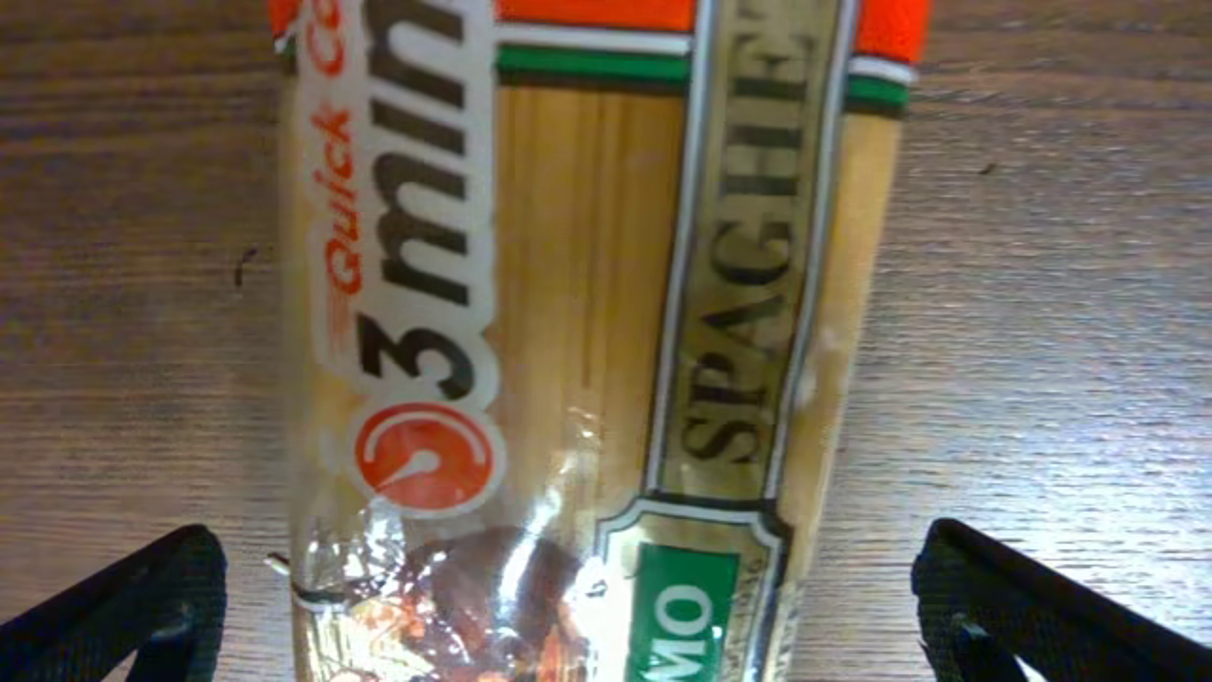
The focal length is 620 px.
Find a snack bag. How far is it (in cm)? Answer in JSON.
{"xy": [588, 171], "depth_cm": 6.5}
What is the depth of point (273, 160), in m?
0.10
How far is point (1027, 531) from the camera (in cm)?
11.5
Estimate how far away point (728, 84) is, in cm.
6.3
